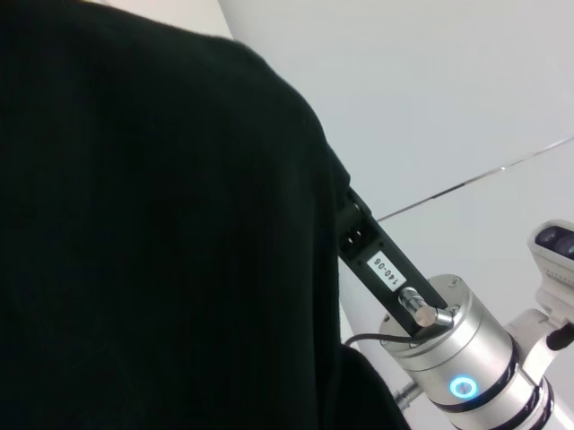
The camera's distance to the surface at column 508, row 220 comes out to 53.3 centimetres.
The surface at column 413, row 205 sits 56.4 centimetres from the camera.
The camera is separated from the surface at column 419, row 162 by 56.4 centimetres.
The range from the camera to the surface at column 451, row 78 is 55.6 centimetres.
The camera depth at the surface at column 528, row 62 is 53.3 centimetres.
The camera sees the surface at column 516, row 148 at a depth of 53.3 centimetres.
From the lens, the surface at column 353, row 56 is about 59.2 centimetres away.
